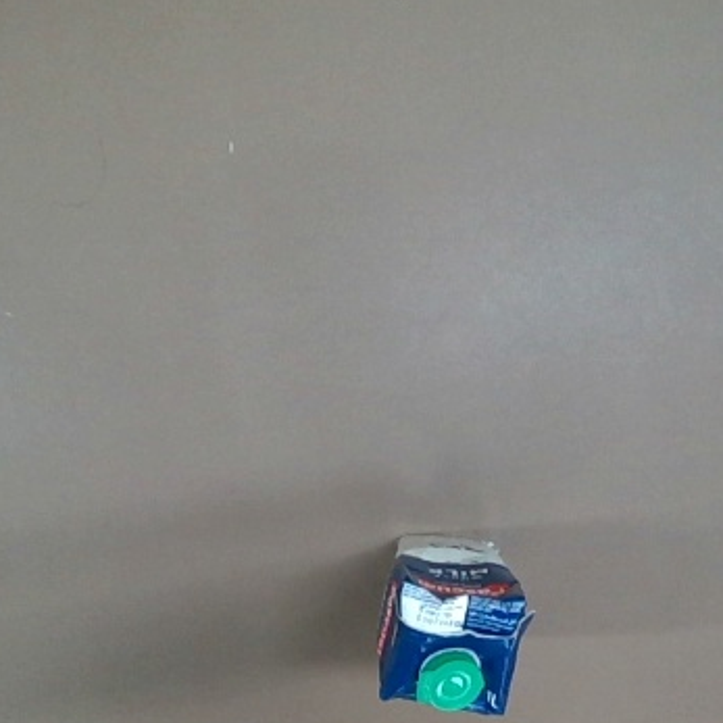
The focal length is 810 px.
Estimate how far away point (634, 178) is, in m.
0.57
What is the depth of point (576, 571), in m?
0.62
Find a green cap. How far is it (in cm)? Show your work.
Position in the image: (453, 686)
Edge pixels: (419, 679), (484, 679)
Size in the image = 484 - 419 = 65 px
Real size ≈ 3.3 cm
Depth = focal length * real size / size in the image = 810 * 3.3 / 65 = 41.1 cm
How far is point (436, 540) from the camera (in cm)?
58.0
